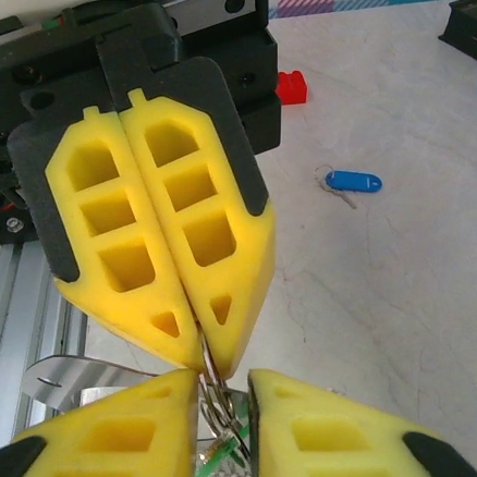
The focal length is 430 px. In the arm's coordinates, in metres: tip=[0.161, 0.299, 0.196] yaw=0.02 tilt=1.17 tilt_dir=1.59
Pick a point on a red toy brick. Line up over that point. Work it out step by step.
Red toy brick: at (291, 92)
Where the gripper would land: (224, 391)
Gap right in the picture ≈ 0.075 m
Gap up in the picture ≈ 0.375 m
Picture right, in the arm's axes = (cos(yaw), sin(yaw)) = (cos(0.02), sin(0.02)) = (1.000, 0.020)
Picture up, in the arm's axes = (-sin(yaw), cos(yaw)) = (-0.020, 1.000)
Move = gap right · picture right + gap up · picture up = 0.075 · (1.000, 0.020) + 0.375 · (-0.020, 1.000) = (0.068, 0.377) m
New position = tip + move = (0.161, 0.299) + (0.068, 0.377) = (0.229, 0.676) m
Length of the move = √(0.068² + 0.377²) = 0.383 m
Lined up before the move (within 0.02 m)? 0.383 ≥ 0.02, so no
